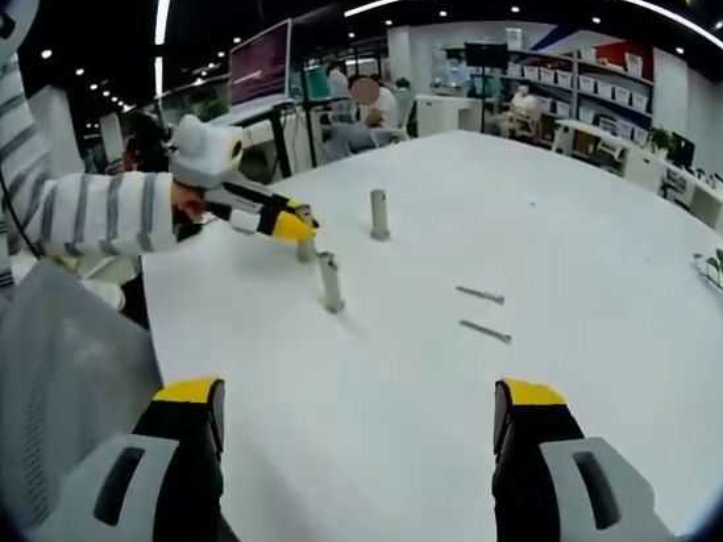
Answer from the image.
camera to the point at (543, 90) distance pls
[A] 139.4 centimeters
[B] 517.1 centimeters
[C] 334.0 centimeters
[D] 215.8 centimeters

[C] 334.0 centimeters

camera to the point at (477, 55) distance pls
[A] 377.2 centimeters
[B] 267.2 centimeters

[B] 267.2 centimeters

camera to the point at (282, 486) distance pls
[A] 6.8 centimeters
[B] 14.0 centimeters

[B] 14.0 centimeters

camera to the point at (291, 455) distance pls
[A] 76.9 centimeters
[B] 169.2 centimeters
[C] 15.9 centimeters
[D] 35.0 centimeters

[C] 15.9 centimeters

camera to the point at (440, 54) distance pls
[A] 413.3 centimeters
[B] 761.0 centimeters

[A] 413.3 centimeters

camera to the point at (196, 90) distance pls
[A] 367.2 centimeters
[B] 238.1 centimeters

[A] 367.2 centimeters

